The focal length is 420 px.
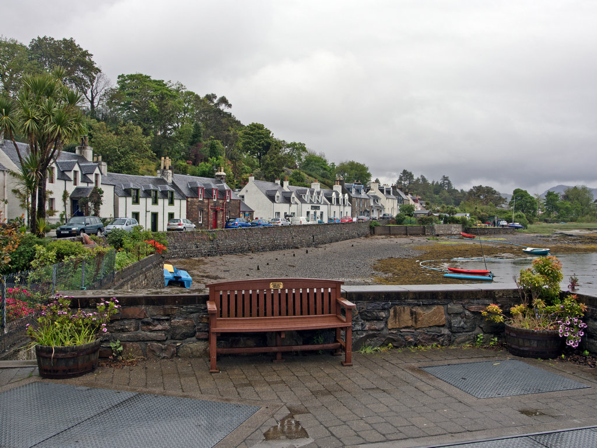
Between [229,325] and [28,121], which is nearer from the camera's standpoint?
[229,325]

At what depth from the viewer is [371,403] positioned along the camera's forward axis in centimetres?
411

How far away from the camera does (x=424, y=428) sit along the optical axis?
3590 millimetres

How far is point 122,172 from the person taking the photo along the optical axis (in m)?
57.8

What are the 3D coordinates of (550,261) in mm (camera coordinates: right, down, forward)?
(3496, 515, 5832)

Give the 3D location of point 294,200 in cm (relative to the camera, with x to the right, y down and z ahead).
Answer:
(-72, -388, 6894)

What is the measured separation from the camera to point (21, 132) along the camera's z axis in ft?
47.3

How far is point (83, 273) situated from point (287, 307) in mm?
5236

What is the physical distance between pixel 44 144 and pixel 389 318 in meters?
14.3

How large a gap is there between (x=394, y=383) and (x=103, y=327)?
11.3 ft

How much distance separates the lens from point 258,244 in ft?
126

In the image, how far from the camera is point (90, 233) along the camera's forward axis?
27.5 metres

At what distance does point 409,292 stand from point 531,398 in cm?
198

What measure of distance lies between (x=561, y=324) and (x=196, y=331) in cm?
472

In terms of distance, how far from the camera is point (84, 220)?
90.9 ft

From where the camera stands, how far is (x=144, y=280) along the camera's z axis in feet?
52.4

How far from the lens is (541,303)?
220 inches

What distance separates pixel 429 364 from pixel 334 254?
33599mm

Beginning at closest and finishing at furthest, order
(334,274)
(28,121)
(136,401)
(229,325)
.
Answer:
(136,401) < (229,325) < (28,121) < (334,274)

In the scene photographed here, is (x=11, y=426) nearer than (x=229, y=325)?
Yes

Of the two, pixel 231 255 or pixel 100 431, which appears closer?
pixel 100 431

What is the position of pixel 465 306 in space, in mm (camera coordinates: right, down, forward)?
(2430, 1200, 6105)

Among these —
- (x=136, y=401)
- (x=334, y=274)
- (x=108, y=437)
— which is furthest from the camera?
(x=334, y=274)
